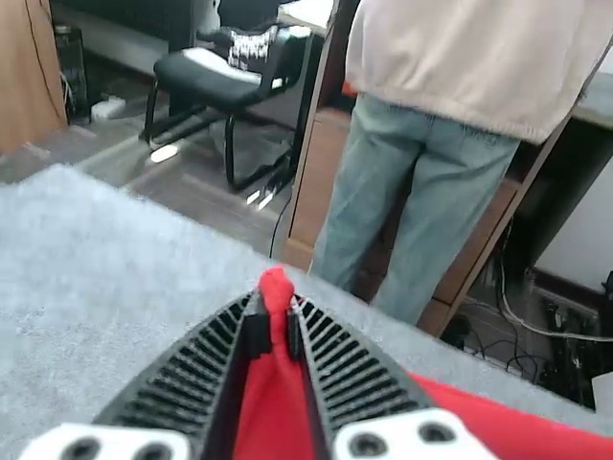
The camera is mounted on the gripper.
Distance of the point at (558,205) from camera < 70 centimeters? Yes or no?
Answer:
No.
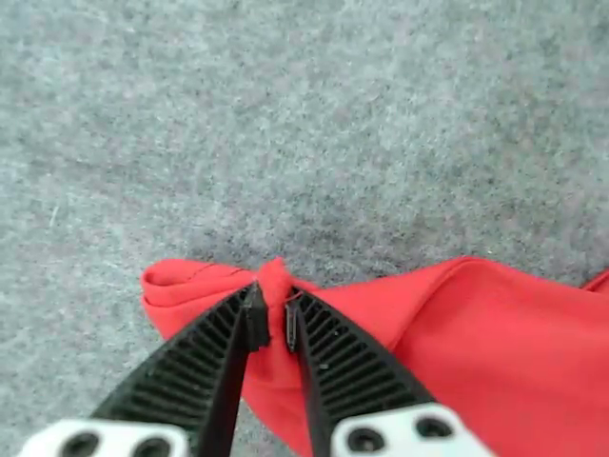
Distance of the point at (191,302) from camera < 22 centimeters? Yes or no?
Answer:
Yes.
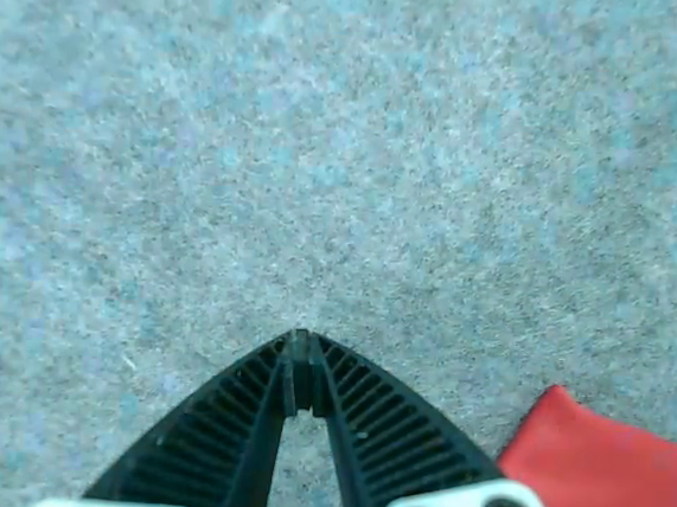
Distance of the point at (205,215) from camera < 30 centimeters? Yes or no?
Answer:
Yes.
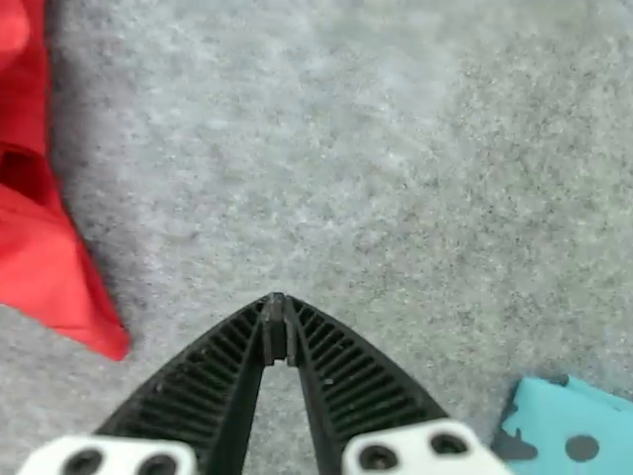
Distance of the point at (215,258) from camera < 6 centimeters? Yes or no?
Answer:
No.
